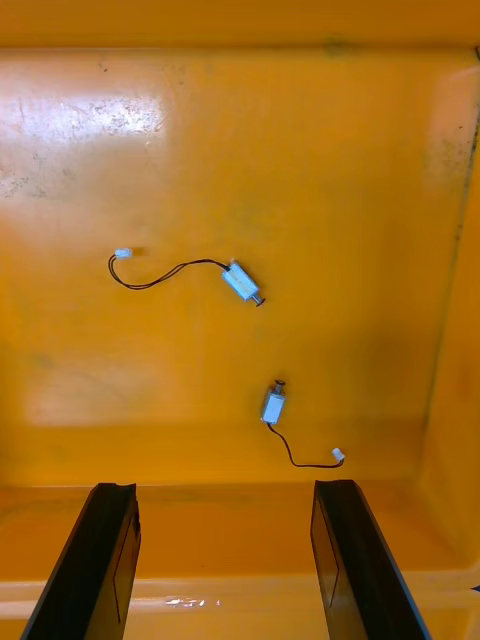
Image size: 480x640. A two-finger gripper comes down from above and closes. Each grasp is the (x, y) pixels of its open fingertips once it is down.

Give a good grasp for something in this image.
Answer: [[247, 393], [298, 402]]

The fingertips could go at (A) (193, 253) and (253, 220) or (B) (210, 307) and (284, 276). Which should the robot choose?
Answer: B

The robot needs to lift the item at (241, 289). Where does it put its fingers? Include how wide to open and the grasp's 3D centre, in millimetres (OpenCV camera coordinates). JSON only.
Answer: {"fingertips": [[218, 298], [264, 263]], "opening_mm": 34, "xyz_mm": [6, -17, 228]}

